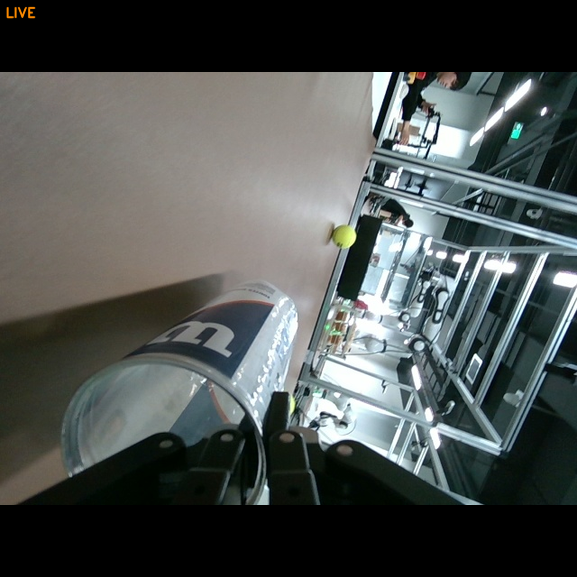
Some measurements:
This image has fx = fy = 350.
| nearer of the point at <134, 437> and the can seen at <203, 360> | The can seen at <203, 360> |
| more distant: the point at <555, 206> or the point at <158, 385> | The point at <555, 206> |
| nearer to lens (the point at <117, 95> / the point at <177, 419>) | The point at <117, 95> |
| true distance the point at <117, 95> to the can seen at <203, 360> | 11.2 cm |
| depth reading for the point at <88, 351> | 17.1 cm |
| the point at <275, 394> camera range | 15.6 cm |
